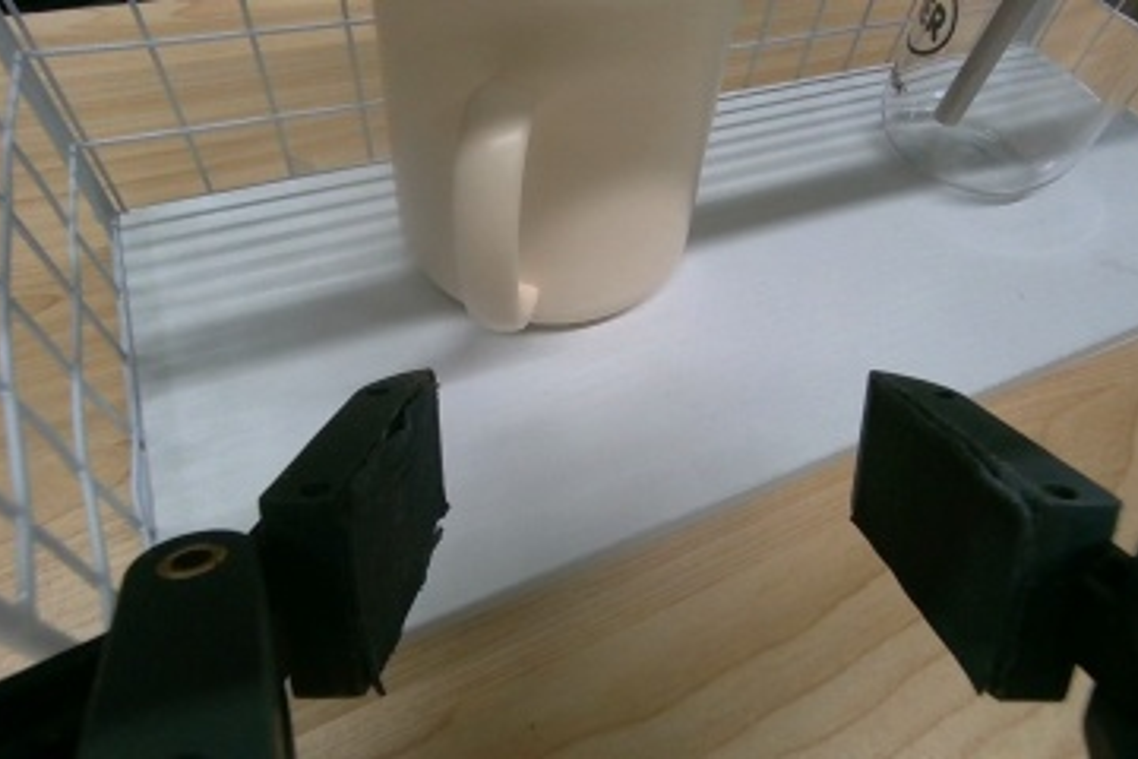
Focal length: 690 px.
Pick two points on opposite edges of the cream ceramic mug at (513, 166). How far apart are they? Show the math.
Actual size ≈ 7.6 cm
Edge pixels: (393, 166), (700, 166)
Size in the image = 700 − 393 = 307 px
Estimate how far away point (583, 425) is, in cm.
17.6
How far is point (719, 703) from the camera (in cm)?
15.4
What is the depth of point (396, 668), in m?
0.152
